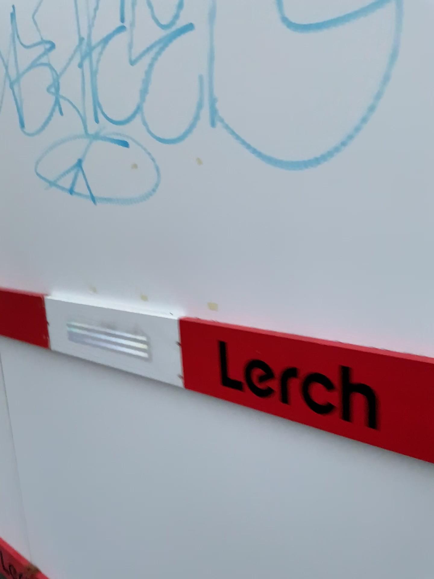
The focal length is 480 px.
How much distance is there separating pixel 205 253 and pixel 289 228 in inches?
7.3

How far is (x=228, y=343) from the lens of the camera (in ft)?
2.84

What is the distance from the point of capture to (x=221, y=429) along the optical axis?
37.2 inches

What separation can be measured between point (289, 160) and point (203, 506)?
736 mm

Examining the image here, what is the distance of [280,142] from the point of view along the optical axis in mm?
740

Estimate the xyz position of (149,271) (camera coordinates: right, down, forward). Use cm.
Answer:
(-14, -2, 100)

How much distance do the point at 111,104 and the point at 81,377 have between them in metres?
0.68

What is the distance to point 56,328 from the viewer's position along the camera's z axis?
49.0 inches

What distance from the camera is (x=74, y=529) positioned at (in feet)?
4.66

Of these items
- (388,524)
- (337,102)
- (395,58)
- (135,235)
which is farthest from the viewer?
(135,235)

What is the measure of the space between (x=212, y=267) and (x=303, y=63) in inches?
14.4

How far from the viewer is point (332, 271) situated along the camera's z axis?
0.72m

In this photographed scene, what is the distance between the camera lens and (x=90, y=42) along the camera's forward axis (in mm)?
987

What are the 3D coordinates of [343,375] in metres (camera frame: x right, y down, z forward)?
(0.19, 0.14, 0.72)

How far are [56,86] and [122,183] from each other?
31 centimetres

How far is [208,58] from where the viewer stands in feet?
2.62

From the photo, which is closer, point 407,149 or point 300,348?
point 407,149

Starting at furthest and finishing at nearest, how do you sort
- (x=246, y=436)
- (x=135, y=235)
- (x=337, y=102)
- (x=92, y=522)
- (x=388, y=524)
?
(x=92, y=522), (x=135, y=235), (x=246, y=436), (x=388, y=524), (x=337, y=102)

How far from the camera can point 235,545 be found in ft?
3.22

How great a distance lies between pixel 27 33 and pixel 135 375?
836 millimetres

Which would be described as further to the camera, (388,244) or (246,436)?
(246,436)

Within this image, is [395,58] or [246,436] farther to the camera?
[246,436]

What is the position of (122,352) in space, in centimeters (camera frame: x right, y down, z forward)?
(-21, 15, 108)
